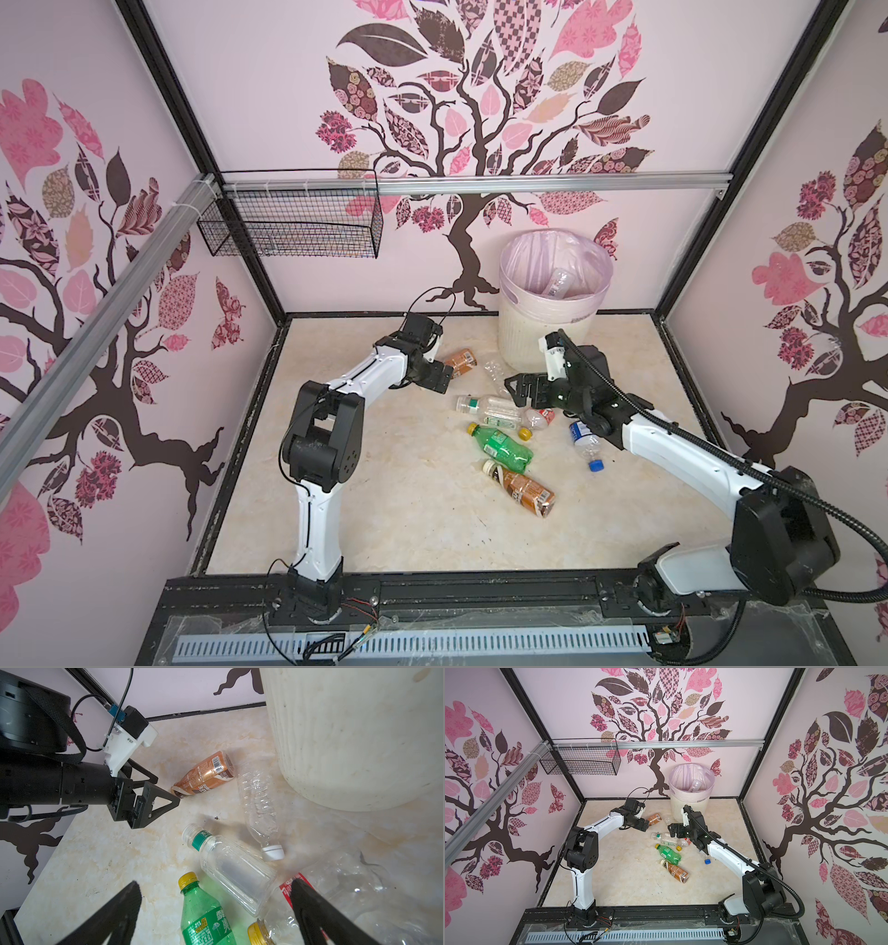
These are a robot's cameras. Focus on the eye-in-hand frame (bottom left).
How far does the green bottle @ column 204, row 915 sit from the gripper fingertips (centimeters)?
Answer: I'd put it at 14.0 cm.
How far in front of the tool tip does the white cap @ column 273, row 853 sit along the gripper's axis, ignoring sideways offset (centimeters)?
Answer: The white cap @ column 273, row 853 is 10.3 cm ahead.
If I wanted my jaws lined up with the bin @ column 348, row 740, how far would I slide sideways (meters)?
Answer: 0.108 m right, more or less.
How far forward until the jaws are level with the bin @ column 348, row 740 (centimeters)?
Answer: The bin @ column 348, row 740 is 6.8 cm ahead.
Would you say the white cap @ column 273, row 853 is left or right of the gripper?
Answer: The answer is right.
